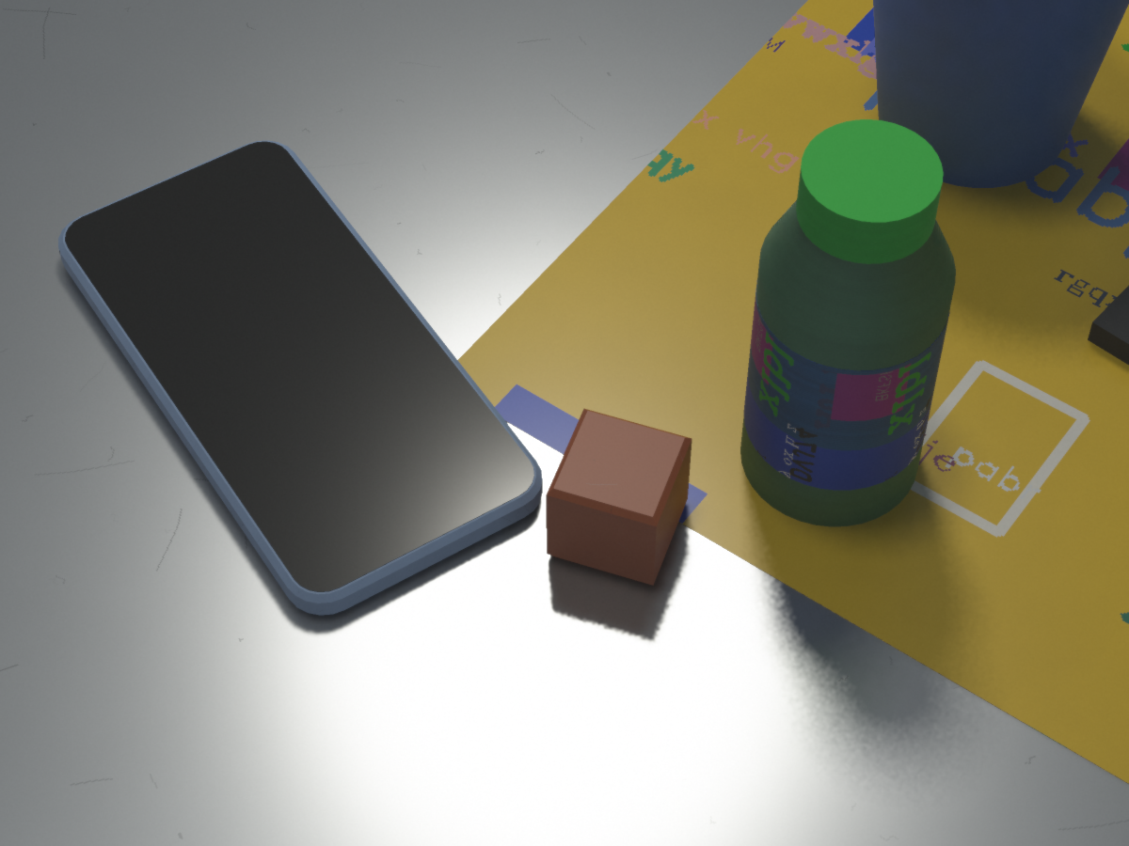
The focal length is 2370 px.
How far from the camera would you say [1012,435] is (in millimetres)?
584

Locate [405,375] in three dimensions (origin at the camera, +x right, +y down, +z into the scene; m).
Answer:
(-0.039, -0.012, 0.585)

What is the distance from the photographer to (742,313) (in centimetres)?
60.8

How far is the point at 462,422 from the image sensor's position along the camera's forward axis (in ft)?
1.890

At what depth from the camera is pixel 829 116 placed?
65.1cm

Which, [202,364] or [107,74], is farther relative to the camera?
[107,74]

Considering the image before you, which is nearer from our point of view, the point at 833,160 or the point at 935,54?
the point at 833,160

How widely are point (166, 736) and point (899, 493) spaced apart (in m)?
0.181

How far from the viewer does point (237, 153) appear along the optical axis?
631 millimetres

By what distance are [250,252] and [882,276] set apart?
18.2cm

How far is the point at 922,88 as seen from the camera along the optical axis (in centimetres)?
61.0

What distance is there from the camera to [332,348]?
59.0cm

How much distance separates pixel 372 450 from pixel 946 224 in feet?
0.553

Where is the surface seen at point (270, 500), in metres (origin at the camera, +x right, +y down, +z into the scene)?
(-0.070, 0.018, 0.562)

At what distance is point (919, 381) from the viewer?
0.532 metres

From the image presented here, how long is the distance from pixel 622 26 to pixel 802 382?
0.596 ft

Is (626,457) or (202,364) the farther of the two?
(202,364)
